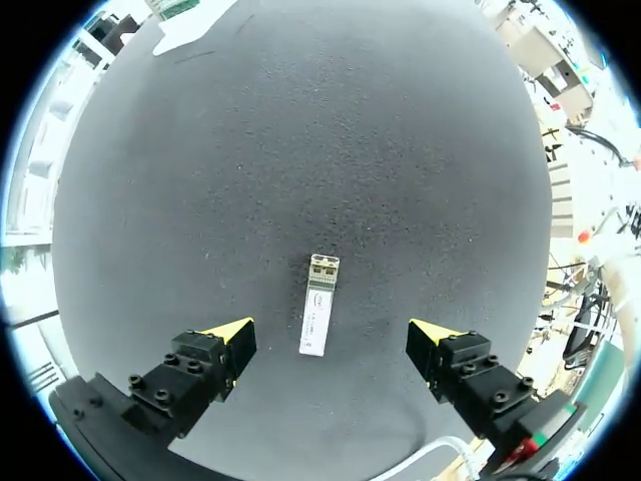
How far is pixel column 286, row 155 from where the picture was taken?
About 11.1 centimetres.

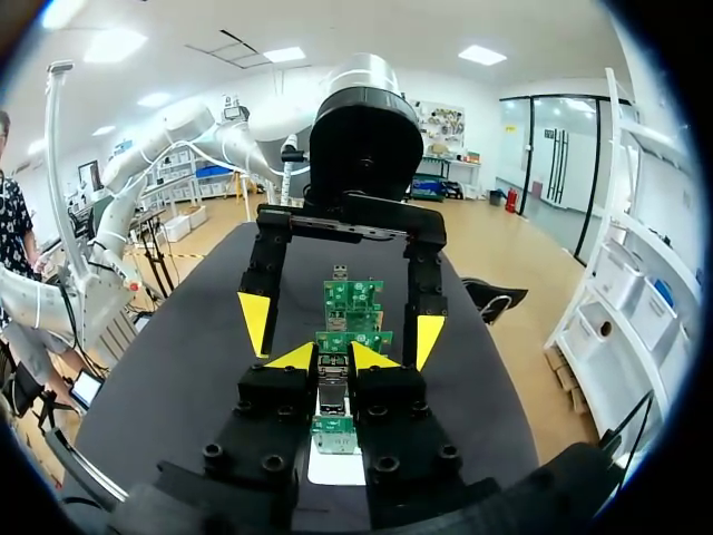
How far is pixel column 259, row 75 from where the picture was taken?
About 320.9 centimetres.

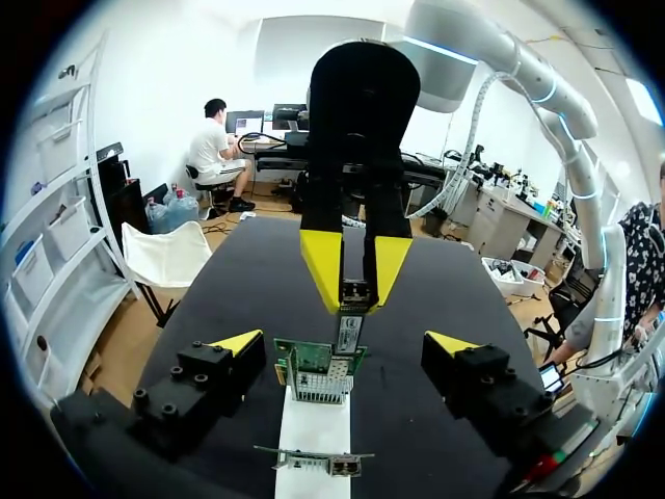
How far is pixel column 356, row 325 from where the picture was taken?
About 12.3 centimetres.

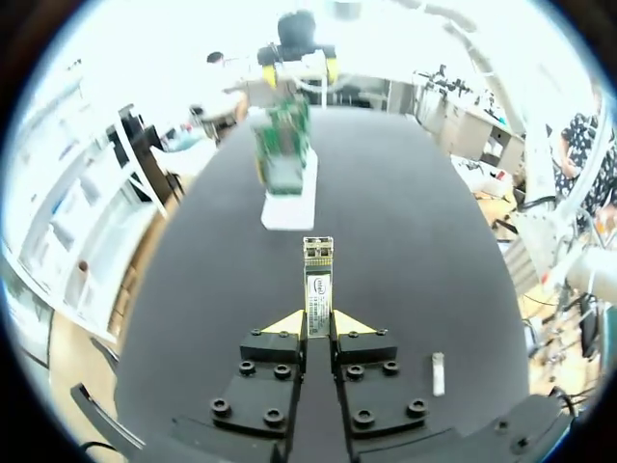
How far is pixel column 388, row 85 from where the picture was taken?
About 201.5 centimetres.

